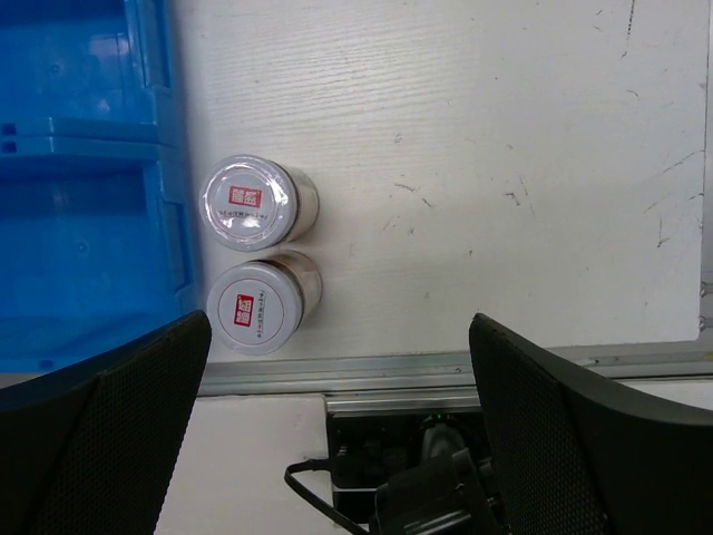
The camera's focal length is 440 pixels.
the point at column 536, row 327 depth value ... 36.4 cm
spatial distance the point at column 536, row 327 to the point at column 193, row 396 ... 30.4 cm
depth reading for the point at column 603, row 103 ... 33.2 cm
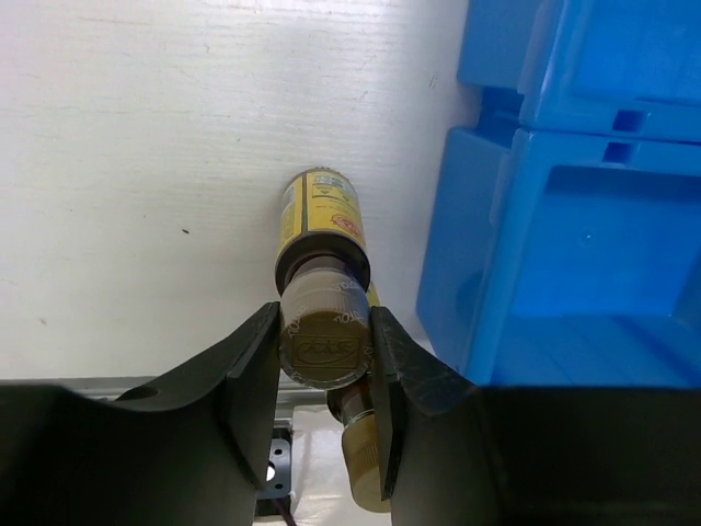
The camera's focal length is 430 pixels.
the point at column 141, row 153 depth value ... 23.9 cm
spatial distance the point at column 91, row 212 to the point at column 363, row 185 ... 16.1 cm
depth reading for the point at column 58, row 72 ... 21.7 cm
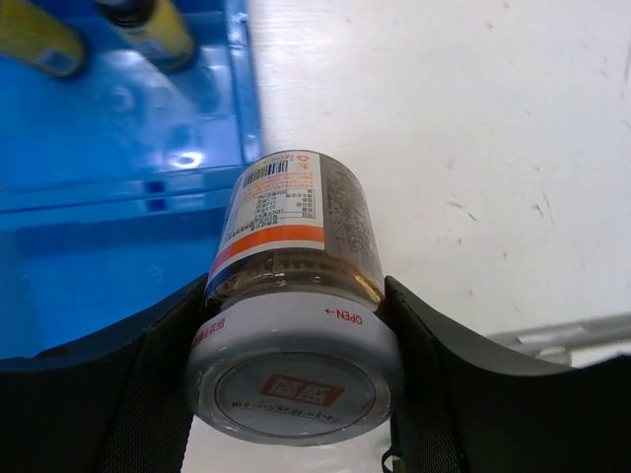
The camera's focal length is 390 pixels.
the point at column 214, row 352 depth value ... 9.1 cm
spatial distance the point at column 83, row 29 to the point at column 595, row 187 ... 48.5 cm
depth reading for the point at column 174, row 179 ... 23.3 cm
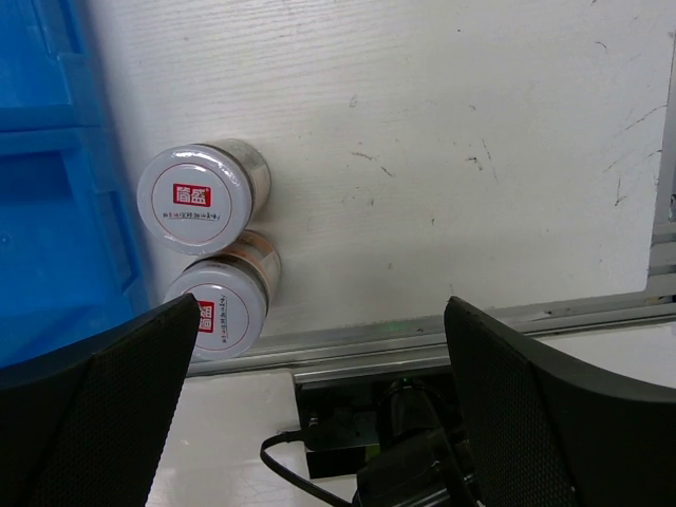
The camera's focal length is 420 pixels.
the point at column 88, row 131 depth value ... 26.1 cm
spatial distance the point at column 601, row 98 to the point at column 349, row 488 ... 40.8 cm
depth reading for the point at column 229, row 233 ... 23.2 cm
